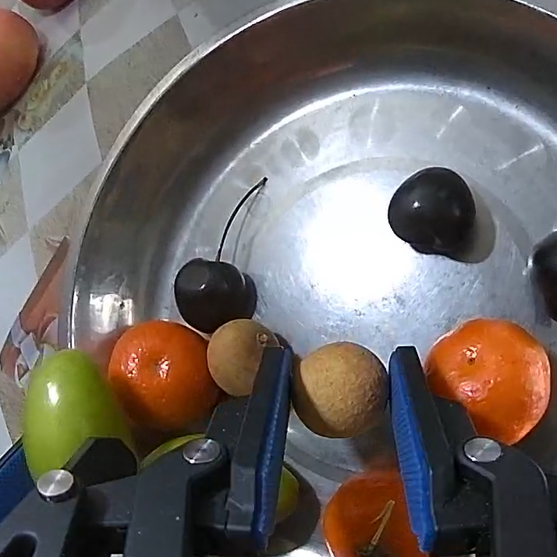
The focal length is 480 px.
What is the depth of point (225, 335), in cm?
15.0
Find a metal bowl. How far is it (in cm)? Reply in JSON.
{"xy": [356, 83], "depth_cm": 17.5}
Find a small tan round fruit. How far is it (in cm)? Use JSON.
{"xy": [342, 379], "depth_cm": 11.0}
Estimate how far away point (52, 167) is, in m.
0.232
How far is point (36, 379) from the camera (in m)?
0.121
